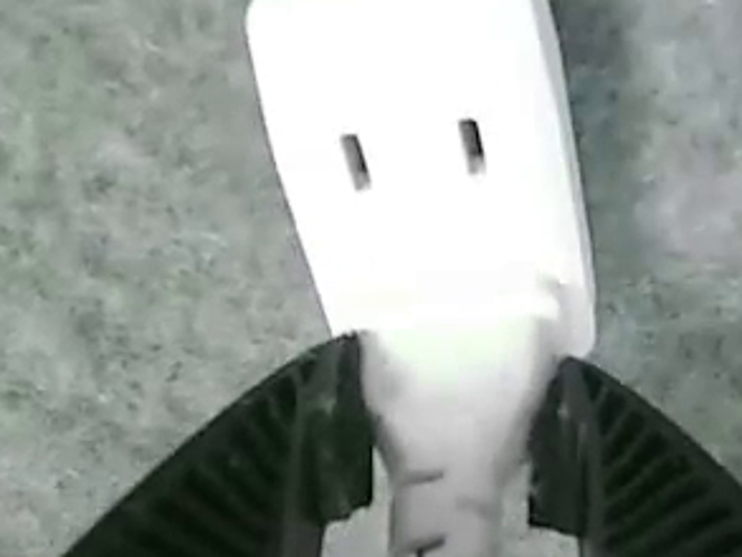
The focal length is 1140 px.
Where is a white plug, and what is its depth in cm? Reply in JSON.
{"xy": [401, 26], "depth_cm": 10.3}
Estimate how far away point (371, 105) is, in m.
0.106
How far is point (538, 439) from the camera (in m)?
0.114
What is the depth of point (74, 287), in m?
0.149
